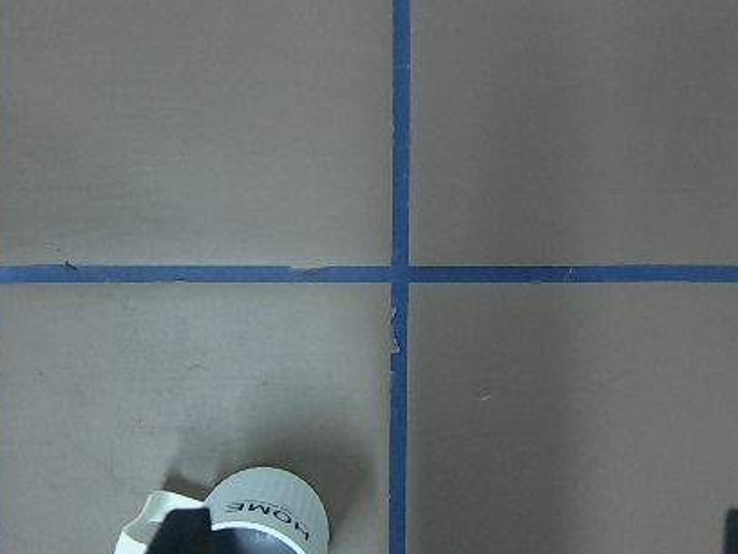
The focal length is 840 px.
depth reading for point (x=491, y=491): 50.5 cm
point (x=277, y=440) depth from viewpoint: 50.3 cm
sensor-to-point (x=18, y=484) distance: 50.3 cm
